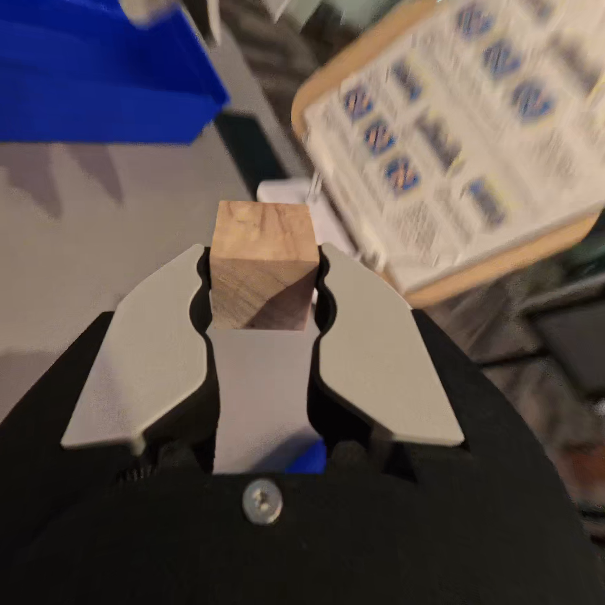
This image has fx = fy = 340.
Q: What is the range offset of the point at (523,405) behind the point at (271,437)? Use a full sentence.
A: With the point at (271,437) set to zero depth, the point at (523,405) sits at 89.7 in.
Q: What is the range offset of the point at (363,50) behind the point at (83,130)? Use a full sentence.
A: With the point at (83,130) set to zero depth, the point at (363,50) sits at 2.8 in.
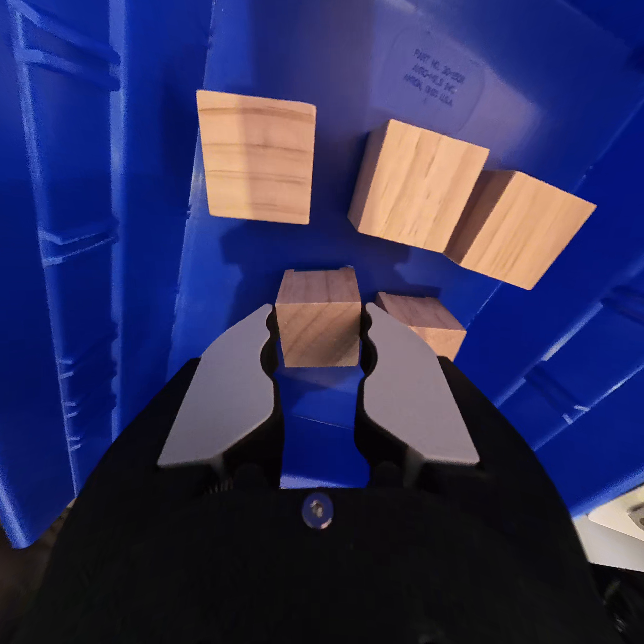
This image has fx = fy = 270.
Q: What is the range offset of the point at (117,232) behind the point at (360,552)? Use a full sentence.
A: With the point at (360,552) set to zero depth, the point at (117,232) sits at 2.1 in.
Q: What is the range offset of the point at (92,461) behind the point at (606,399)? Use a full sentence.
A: With the point at (606,399) set to zero depth, the point at (92,461) sits at 1.2 in.
